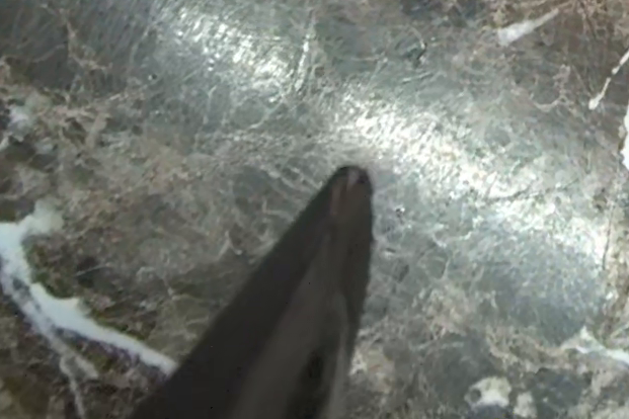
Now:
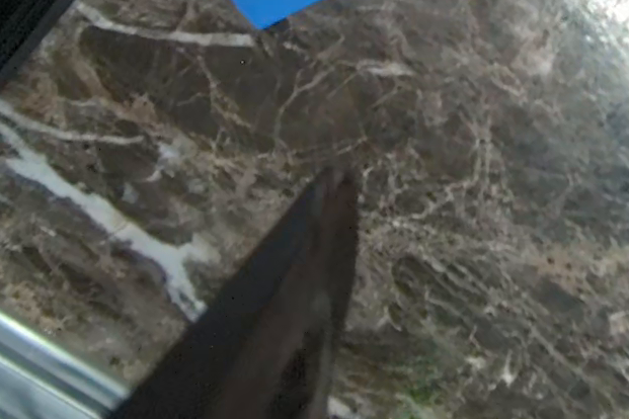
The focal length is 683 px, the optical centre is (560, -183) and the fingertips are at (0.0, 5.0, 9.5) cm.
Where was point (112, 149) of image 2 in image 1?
out of view
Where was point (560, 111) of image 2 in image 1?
[367, 1]
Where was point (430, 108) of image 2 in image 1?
[265, 19]
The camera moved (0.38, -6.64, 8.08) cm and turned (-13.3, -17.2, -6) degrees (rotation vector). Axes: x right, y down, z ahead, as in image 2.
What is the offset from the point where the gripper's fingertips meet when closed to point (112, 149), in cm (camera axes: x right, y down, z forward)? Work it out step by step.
Same point in image 1: out of view, so can't triangulate
Estimated depth ≈ 18.2 cm
Right of the camera ≈ -11.9 cm
Down from the camera ≈ 8.3 cm
Offset = (right, down, depth) - fingertips = (-11.9, 8.3, 18.2) - (0.0, 5.0, 9.5) = (-11.9, 3.3, 8.7) cm
Between the fingers? no
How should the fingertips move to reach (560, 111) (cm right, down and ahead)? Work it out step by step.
Same point in image 1: (367, 1)
Lens distortion: small
With the camera's turn undone = (367, 1) rotated by (13.3, 17.2, 6) degrees = (571, -176)
Shift in y = -176 - 111 = -287 px
Pixels from centre = -176 - (-183) = 7 px
Depth = (focal length * move down - pixels from centre * move ahead) / shift = (683 * (-6.64) - 7 * 8.08) / (-287) = (-4535.12 - 56.56) / (-287) = -4591.68 / (-287) = 16.0 cm
Right of the camera ≈ 0.0 cm
Down from the camera ≈ 6.5 cm
Offset = (right, down, depth) - fingertips = (0.0, 6.5, 16.0) - (0.0, 5.0, 9.5) = (0.0, 1.5, 6.5) cm
Between the fingers? no
